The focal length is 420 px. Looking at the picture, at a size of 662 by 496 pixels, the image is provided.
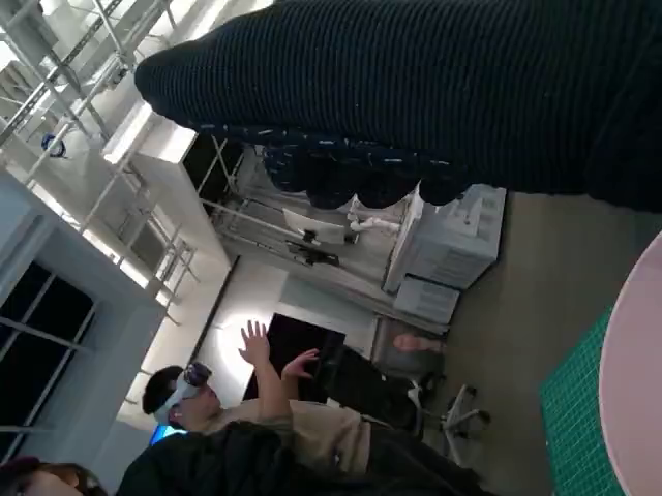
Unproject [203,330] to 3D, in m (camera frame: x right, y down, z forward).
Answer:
(-1.274, 0.843, 4.179)

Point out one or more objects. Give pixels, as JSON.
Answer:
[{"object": "person", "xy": [258, 413]}]

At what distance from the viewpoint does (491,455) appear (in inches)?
90.22

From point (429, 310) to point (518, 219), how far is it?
1.327 metres

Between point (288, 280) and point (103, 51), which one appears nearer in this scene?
point (103, 51)

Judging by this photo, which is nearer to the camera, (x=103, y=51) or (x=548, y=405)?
(x=548, y=405)

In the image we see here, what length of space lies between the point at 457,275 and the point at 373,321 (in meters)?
1.010

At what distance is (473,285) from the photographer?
11.970ft

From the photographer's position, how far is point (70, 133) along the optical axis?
269.7 cm

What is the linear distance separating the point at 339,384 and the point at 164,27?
297.9 centimetres

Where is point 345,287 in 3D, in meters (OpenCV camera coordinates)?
(0.158, 0.406, 4.091)

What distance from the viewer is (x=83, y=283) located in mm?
3086

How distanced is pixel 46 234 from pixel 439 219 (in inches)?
102.26

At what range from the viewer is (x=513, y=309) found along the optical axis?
2568mm

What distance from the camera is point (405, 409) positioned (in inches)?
102.55

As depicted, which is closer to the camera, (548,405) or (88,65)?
(548,405)

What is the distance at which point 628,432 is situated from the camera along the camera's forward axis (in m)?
0.254

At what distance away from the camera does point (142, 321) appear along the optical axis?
137.87 inches
